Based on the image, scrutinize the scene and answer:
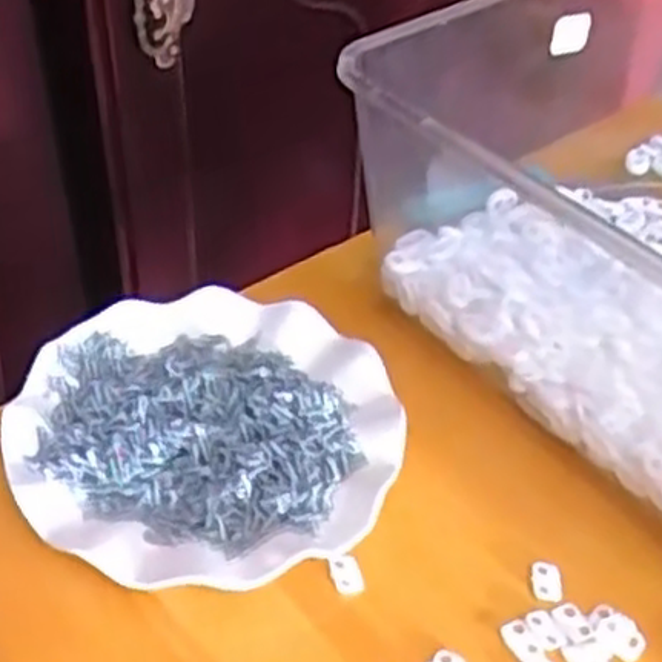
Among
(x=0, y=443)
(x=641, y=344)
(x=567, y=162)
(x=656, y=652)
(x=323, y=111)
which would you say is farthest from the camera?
(x=323, y=111)

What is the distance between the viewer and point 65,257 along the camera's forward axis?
827mm

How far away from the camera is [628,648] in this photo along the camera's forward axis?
16.79 inches

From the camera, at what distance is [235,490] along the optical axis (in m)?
0.46

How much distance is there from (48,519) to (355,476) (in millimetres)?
138

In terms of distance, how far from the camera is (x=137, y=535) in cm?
45.1

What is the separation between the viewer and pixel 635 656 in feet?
1.39

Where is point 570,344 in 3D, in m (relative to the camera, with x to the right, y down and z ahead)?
(0.116, 0.008, 0.519)

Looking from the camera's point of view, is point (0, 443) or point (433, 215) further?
point (433, 215)

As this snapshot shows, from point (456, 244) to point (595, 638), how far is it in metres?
0.23

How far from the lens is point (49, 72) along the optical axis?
729mm

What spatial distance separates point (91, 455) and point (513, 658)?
0.21 m

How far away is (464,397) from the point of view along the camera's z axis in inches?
22.07

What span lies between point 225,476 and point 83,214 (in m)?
0.40

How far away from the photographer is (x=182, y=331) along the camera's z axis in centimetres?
54.2

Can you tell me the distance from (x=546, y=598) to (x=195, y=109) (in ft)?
1.58

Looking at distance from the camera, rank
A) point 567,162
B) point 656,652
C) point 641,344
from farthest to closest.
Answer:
point 567,162, point 641,344, point 656,652

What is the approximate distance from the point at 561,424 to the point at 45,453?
0.24m

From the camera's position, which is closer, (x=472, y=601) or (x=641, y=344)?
(x=472, y=601)

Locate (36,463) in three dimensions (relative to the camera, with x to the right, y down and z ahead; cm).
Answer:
(-13.5, 6.0, 46.3)

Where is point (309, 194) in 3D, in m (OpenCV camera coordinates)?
(-0.018, -0.107, 0.838)

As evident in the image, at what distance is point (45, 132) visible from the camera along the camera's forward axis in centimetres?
75.6

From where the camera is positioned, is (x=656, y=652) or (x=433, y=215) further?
(x=433, y=215)
